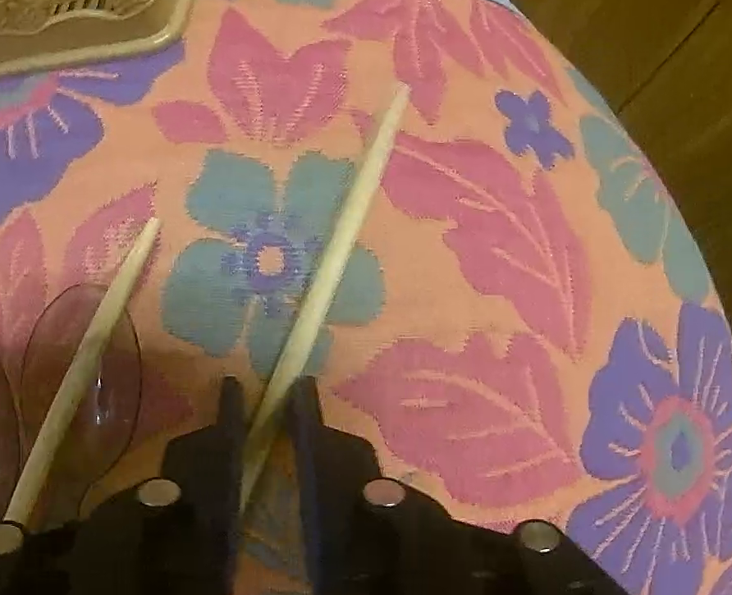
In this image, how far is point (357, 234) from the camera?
0.465ft

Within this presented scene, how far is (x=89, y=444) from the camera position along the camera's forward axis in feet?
0.38

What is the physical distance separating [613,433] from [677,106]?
0.46 m

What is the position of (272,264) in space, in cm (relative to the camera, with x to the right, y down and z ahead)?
(-2.6, -0.9, 13.6)

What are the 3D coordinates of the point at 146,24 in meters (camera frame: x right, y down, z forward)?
(-0.067, -0.088, 0.132)

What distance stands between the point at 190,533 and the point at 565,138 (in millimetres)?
165

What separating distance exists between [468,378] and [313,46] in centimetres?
11.5

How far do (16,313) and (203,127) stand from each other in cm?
7.9

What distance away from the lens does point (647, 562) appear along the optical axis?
141 mm

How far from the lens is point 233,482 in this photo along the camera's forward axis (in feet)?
0.26

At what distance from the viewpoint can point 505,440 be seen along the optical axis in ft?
0.46

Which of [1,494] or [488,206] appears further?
[488,206]

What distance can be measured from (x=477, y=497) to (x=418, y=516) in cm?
7.4

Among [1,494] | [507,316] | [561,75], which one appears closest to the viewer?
[1,494]

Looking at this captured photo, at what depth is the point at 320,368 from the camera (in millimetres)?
133

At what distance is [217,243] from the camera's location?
13.4 cm

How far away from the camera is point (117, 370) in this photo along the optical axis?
0.395 ft

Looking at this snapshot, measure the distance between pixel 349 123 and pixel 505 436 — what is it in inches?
4.09

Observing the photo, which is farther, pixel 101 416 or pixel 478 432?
pixel 478 432

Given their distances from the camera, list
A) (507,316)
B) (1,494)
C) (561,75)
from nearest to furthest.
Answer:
(1,494) → (507,316) → (561,75)

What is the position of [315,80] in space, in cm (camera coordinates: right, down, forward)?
(-1.4, -6.9, 14.9)

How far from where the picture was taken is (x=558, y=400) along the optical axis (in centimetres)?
14.5

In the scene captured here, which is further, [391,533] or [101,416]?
[101,416]
